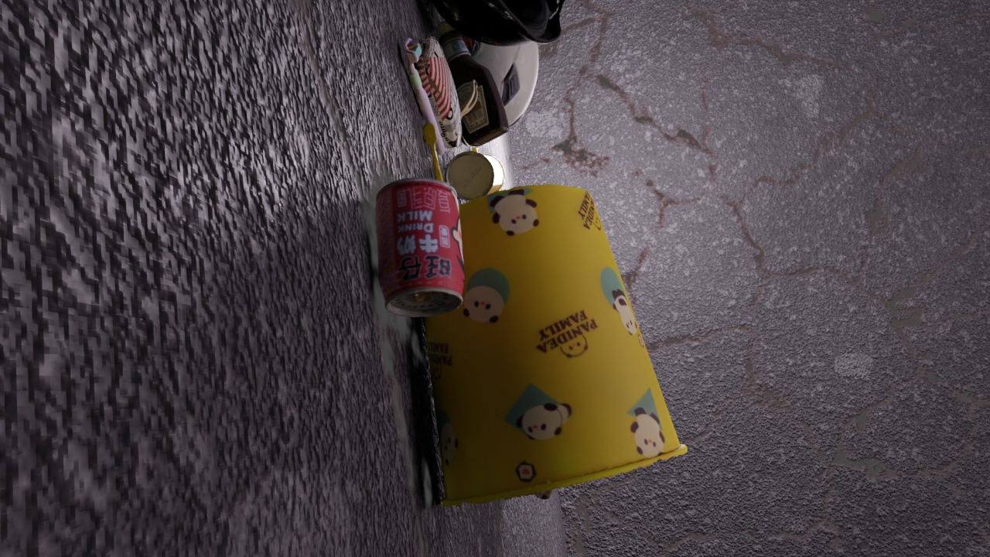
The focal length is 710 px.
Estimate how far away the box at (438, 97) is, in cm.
89.9
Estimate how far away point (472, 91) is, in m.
1.085
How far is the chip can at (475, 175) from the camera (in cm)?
108.6
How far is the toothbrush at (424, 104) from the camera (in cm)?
85.2
